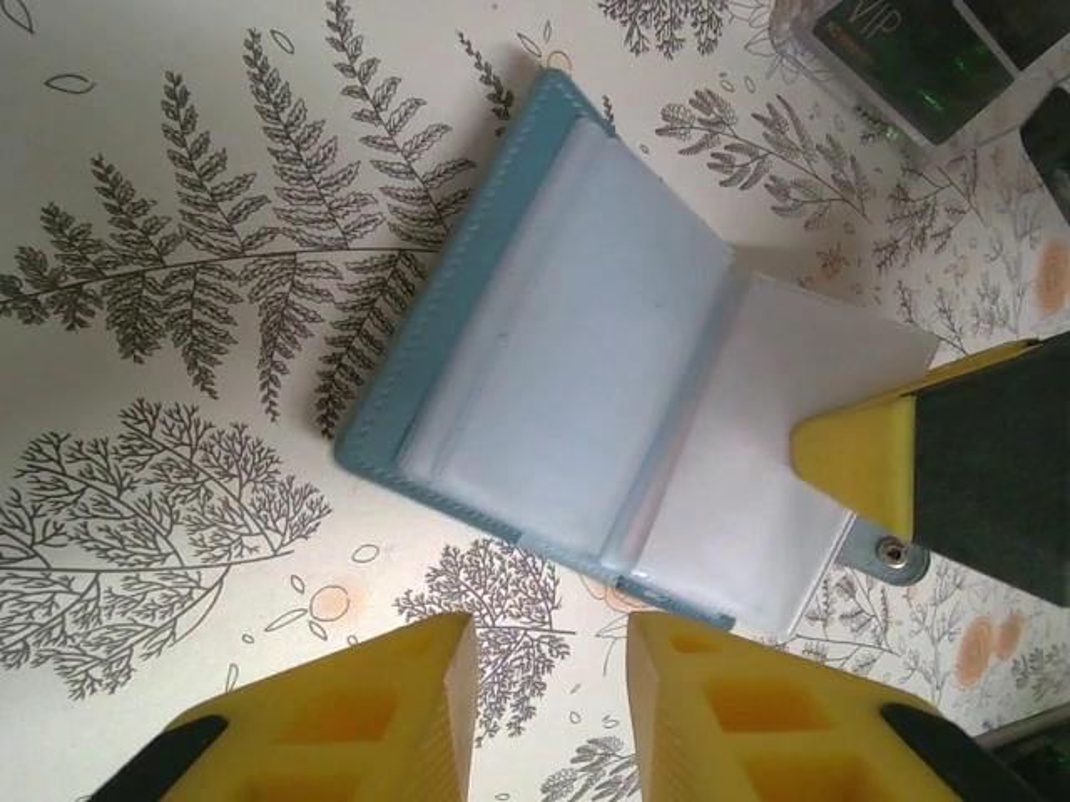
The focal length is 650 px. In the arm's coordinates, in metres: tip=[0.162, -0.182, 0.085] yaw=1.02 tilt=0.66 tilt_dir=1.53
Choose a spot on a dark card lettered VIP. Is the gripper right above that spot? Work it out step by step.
Dark card lettered VIP: at (903, 59)
Spot straight below the gripper: (374, 511)
Error right in the picture ≈ 0.176 m
Error up in the picture ≈ 0.126 m
Picture right, in the arm's axes = (cos(yaw), sin(yaw)) = (cos(1.02), sin(1.02)) = (0.523, 0.852)
Picture up, in the arm's axes = (-sin(yaw), cos(yaw)) = (-0.852, 0.523)
Move = error right · picture right + error up · picture up = 0.176 · (0.523, 0.852) + 0.126 · (-0.852, 0.523) = (-0.015, 0.216) m
Goal = tip + move = (0.162, -0.182) + (-0.015, 0.216) = (0.147, 0.034) m
Length of the move = √((-0.015)² + 0.216²) = 0.217 m
Lined up (within 0.02 m)? 0.217 ≥ 0.02, so no
